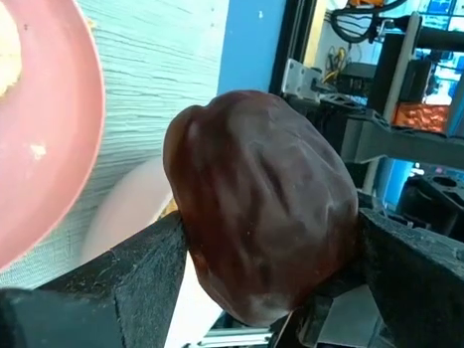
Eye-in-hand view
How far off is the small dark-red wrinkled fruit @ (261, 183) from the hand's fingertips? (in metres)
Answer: About 0.024 metres.
